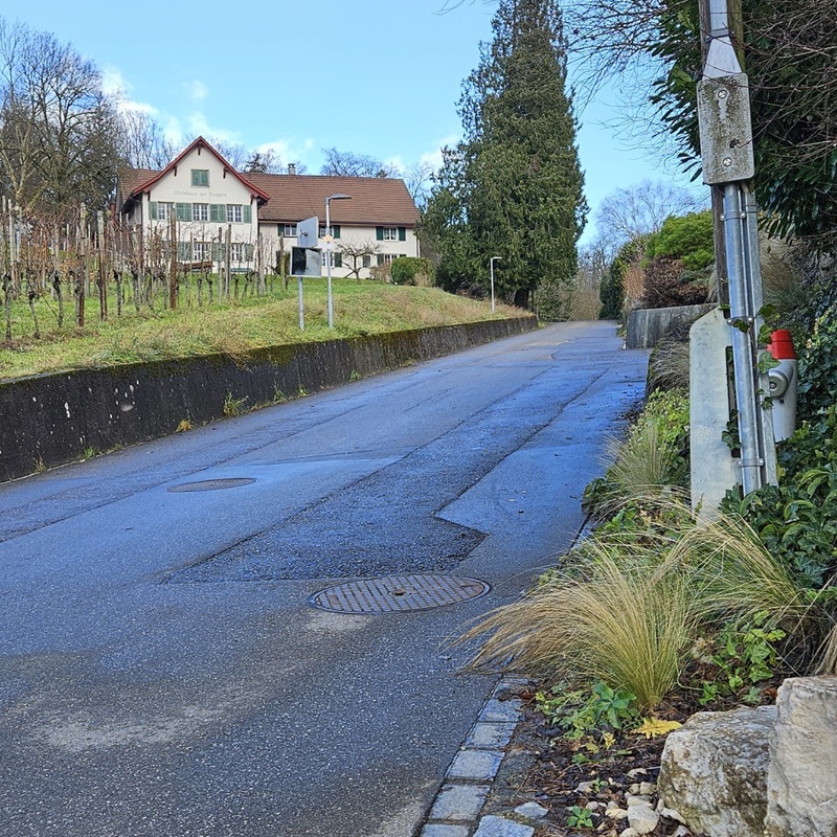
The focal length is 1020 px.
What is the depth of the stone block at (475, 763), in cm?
366.8
